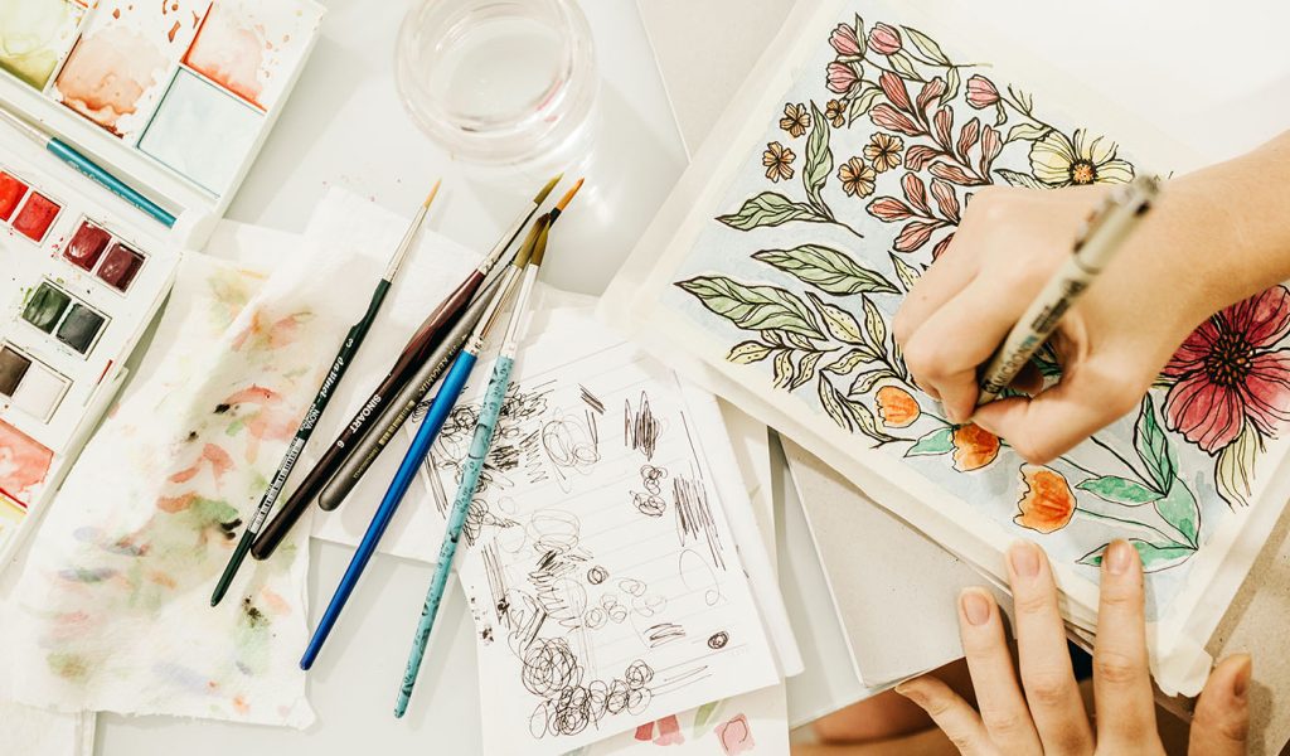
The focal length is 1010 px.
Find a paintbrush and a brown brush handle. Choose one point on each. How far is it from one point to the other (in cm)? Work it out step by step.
Paintbrush: at (473, 469), depth ≈ 31.9 cm
Brown brush handle: at (367, 416), depth ≈ 32.5 cm
Difference in the image plane ≈ 3.9 cm
Depth difference = 32.5 − 31.9 = 0.6 cm
Straight-line distance = √(difference in the image plane² + depth difference²) = √(3.9² + 0.6²) = 3.9 cm
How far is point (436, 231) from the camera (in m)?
0.337
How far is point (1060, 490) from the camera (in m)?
0.301
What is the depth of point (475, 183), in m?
0.336
